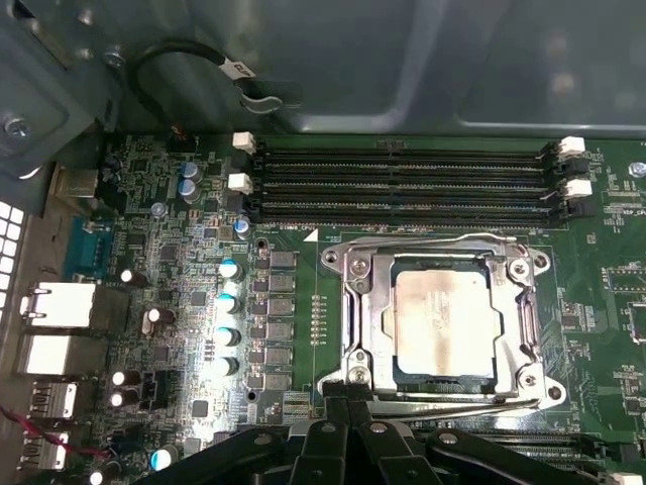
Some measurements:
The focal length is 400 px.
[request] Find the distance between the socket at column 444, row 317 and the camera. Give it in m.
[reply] Approximately 0.168 m.
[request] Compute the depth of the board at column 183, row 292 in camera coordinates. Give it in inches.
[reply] Approximately 7.1 in.
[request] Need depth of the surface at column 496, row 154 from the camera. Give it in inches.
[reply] Approximately 7.5 in.
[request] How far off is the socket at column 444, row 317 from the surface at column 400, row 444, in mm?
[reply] Approximately 75 mm.
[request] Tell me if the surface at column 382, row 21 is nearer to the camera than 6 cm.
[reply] No.
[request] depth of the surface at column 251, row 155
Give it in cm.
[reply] Approximately 18.6 cm.
